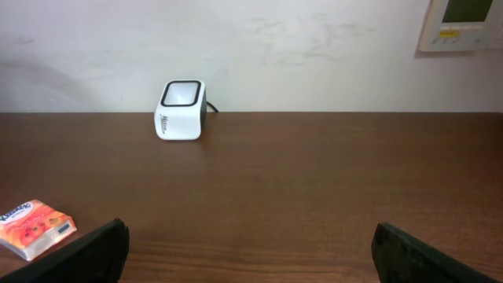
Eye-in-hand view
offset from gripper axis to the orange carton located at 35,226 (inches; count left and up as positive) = [9.6, -5.4]
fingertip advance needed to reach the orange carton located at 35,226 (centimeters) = 14.6
